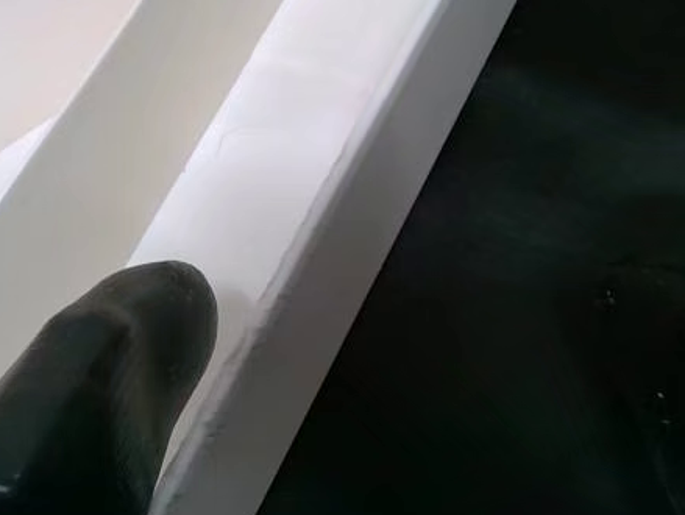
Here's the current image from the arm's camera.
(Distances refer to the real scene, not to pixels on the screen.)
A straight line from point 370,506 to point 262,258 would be 51 mm long.
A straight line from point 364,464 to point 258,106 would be 88 mm long.
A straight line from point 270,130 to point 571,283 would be 76 mm long.
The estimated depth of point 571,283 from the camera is 112 mm.
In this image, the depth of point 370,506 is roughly 105 mm.
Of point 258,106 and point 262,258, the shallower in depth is point 262,258.
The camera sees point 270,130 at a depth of 148 mm.
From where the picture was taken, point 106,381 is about 67 mm away.
